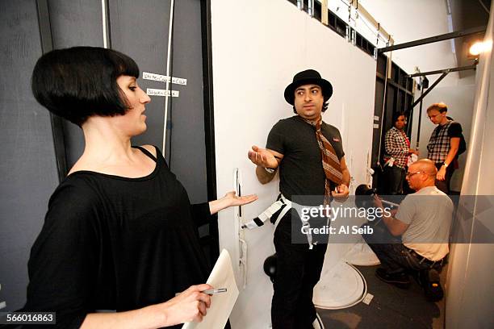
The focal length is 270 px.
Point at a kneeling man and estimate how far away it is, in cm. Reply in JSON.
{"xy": [414, 231], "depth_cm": 200.4}
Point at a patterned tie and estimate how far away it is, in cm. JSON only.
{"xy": [327, 160], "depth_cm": 157.3}
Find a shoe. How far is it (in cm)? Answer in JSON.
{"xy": [394, 278], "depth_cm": 226.2}
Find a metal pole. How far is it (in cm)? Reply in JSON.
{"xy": [434, 39], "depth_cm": 245.7}
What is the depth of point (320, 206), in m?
1.596
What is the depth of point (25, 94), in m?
0.931
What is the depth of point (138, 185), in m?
0.849
